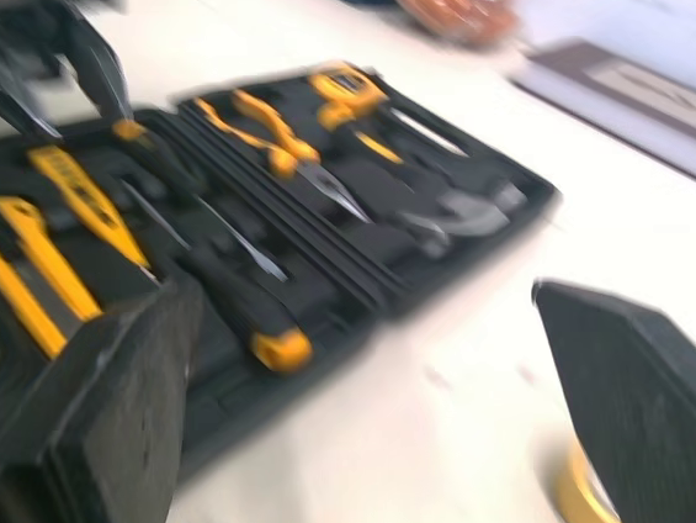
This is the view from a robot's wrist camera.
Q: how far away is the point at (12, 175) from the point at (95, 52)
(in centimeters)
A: 8.2 cm
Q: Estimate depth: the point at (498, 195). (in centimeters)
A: 34.1 cm
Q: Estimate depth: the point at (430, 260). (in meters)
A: 0.275 m
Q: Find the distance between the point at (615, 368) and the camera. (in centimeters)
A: 7.4 cm
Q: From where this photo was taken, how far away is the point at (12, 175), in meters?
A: 0.243 m
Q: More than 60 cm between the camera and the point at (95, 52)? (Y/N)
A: N
